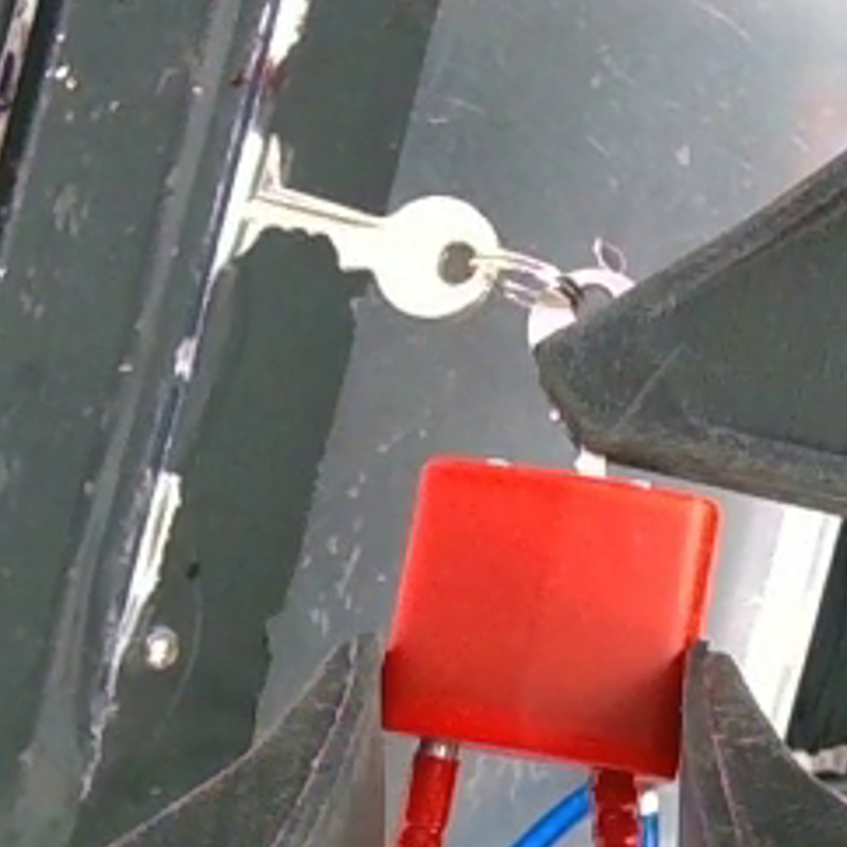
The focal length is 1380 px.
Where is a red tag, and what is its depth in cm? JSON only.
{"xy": [551, 586], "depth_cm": 14.7}
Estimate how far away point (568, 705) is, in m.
0.12
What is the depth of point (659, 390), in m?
0.15
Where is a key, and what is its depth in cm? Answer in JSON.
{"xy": [428, 253], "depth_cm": 44.6}
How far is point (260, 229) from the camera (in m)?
0.38
